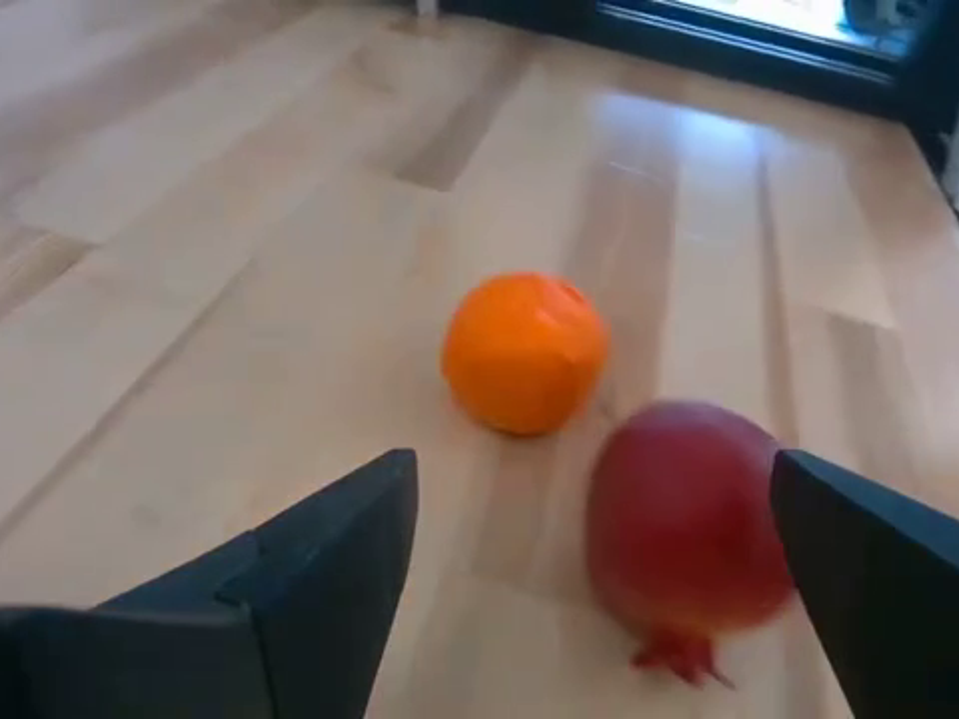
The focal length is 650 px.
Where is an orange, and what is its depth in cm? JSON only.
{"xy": [526, 354], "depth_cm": 15.7}
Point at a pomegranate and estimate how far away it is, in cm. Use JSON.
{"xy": [690, 514], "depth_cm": 11.9}
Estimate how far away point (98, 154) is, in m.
0.23
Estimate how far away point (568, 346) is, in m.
0.16
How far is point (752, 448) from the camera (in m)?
0.13
